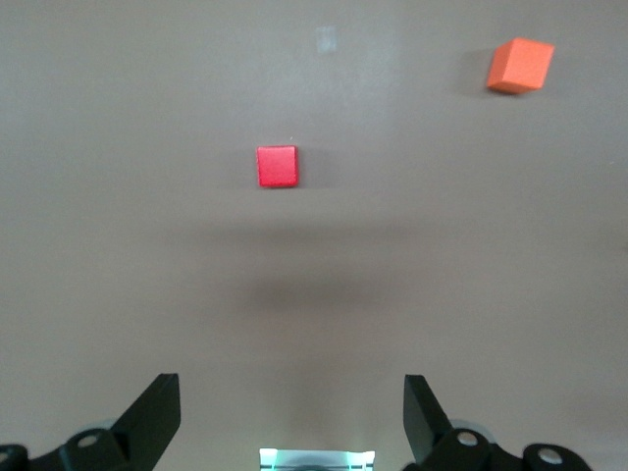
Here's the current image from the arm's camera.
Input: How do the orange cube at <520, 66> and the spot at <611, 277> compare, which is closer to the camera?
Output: orange cube at <520, 66>
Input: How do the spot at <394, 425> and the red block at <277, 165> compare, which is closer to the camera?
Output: red block at <277, 165>
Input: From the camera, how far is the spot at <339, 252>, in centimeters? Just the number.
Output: 55.3
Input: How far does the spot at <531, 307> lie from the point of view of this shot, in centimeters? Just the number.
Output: 57.6
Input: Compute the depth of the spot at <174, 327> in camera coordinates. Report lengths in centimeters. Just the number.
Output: 58.0
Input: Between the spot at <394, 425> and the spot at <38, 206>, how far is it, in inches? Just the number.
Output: 25.2
